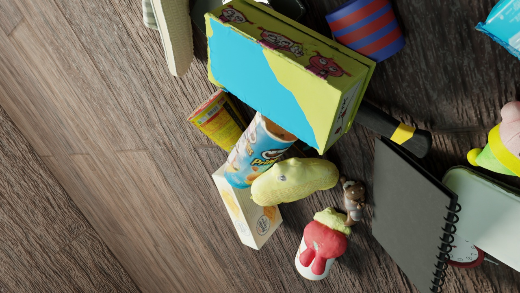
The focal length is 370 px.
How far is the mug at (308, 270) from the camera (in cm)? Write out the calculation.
Edges: (296, 251), (328, 273)
Physical size ~ 8.5 cm
Size in the image = sqrt((328 - 296)**2 + (273 - 251)**2) = 39 px
Distance = focal length * physical size / size in the image = 370 * 8.5 / 39 = 80.6 cm
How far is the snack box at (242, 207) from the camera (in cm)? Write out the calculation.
Edges: (211, 175), (277, 227)
Physical size ~ 19.1 cm
Size in the image = sqrt((277 - 211)**2 + (227 - 175)**2) = 84 px
Distance = focal length * physical size / size in the image = 370 * 19.1 / 84 = 84.1 cm
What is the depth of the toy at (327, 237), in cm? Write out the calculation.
Edges: (344, 214), (304, 267)
Physical size ~ 13.3 cm
Size in the image = sqrt((344 - 304)**2 + (267 - 214)**2) = 66 px
Distance = focal length * physical size / size in the image = 370 * 13.3 / 66 = 74.6 cm
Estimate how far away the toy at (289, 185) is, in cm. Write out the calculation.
Edges: (250, 197), (336, 166)
Physical size ~ 16.5 cm
Size in the image = sqrt((336 - 250)**2 + (197 - 166)**2) = 91 px
Distance = focal length * physical size / size in the image = 370 * 16.5 / 91 = 67.1 cm
